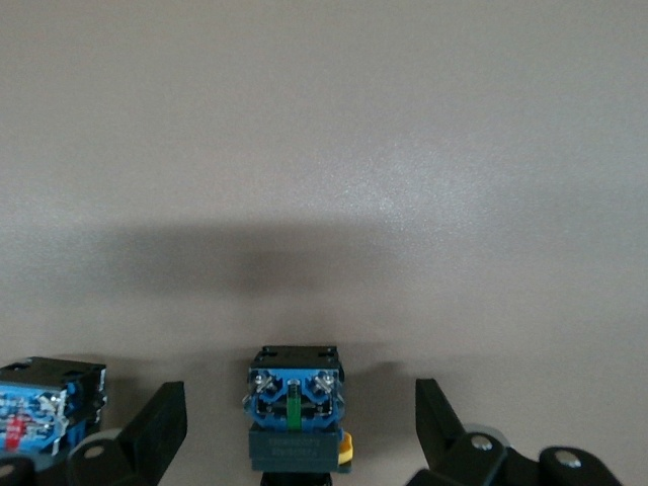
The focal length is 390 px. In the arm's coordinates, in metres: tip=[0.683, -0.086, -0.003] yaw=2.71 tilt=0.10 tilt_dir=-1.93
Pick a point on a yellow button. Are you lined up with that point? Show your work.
Yellow button: pixel (346, 449)
Going straight down, the gripper lands at: (300, 387)
Offset right in the picture ≈ 0.019 m
Offset up in the picture ≈ -0.019 m
Picture right, in the arm's axes = (cos(yaw), sin(yaw)) = (cos(2.71), sin(2.71)) = (-0.908, 0.418)
Picture up, in the arm's axes = (-sin(yaw), cos(yaw)) = (-0.418, -0.908)
Move = offset right × picture right + offset up × picture up = 0.019 × (-0.908, 0.418) + (-0.019) × (-0.418, -0.908) = (-0.009, 0.025) m
Goal = tip + move = (0.683, -0.086) + (-0.009, 0.025) = (0.674, -0.061) m
Length of the move = √((-0.009)² + 0.025²) = 0.027 m
Lined up (within 0.02 m)? 0.027 ≥ 0.02, so no
